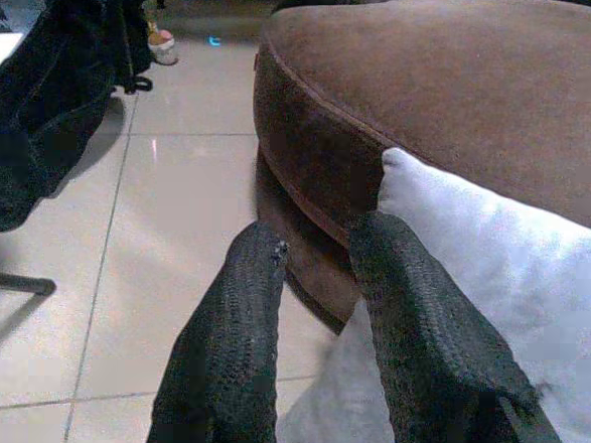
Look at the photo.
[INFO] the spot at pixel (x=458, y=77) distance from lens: 36 cm
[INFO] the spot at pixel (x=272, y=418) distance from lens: 7 cm
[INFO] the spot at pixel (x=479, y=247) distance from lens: 25 cm
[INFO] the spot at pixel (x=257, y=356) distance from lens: 6 cm
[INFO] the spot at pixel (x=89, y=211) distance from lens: 71 cm
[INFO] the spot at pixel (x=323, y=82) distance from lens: 39 cm
